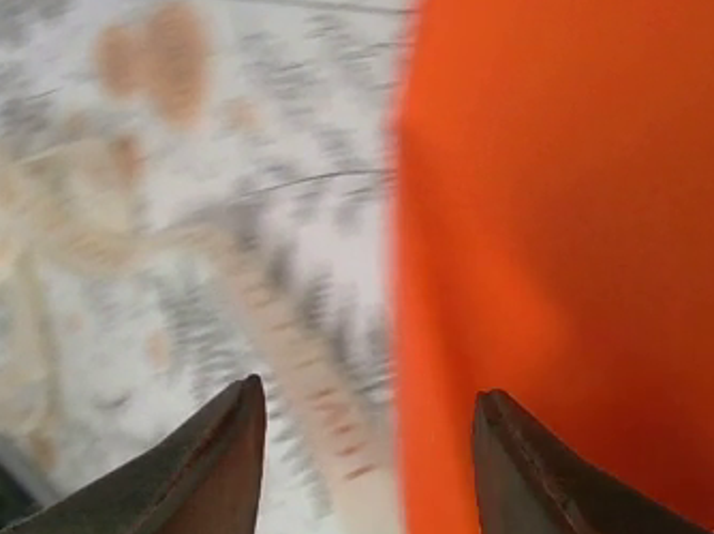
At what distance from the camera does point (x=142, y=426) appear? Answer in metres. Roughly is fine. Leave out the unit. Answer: 0.39
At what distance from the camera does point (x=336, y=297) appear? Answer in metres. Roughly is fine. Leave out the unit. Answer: 0.27
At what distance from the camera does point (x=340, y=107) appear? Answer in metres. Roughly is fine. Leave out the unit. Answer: 0.25
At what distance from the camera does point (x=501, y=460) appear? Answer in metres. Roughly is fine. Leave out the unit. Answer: 0.11
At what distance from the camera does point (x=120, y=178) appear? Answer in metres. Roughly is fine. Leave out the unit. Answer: 0.35
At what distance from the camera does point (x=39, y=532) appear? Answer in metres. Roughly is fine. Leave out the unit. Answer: 0.08
